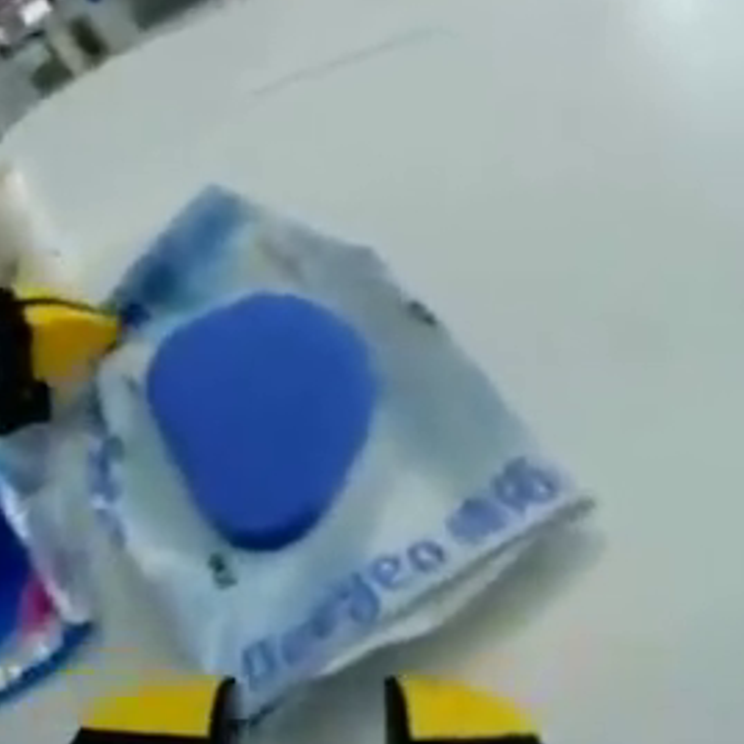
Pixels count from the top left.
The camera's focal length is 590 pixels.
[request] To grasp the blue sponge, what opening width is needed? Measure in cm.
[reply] 7.0 centimeters
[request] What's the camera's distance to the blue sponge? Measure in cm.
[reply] 19.3 centimeters
